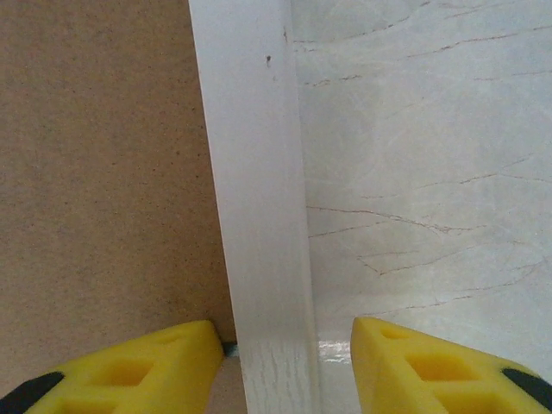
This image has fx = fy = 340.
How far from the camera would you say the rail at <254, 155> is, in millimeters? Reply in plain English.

Looks like 87mm.

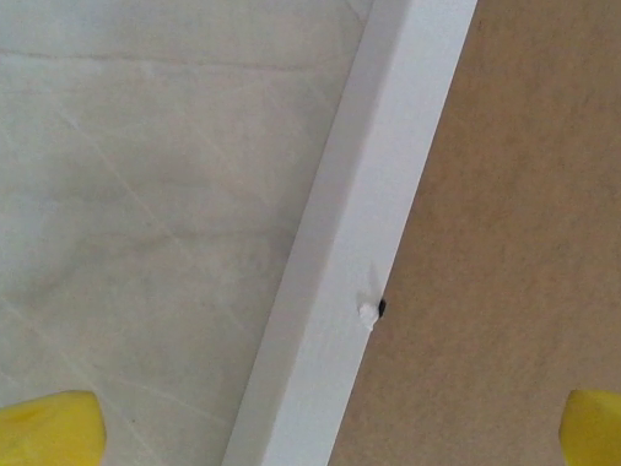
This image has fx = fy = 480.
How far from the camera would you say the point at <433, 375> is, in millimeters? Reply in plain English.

Looks like 157mm.

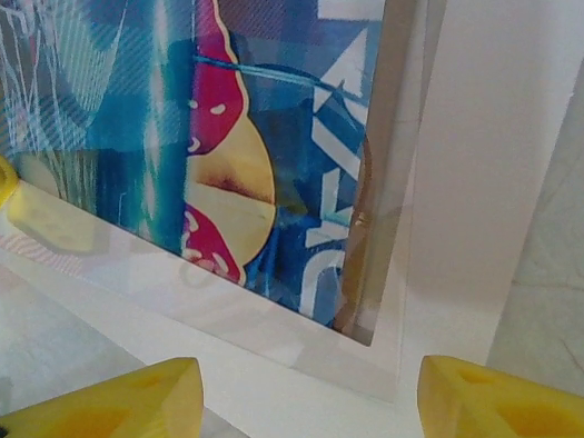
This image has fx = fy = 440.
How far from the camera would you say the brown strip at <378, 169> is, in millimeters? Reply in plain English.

Looks like 96mm.

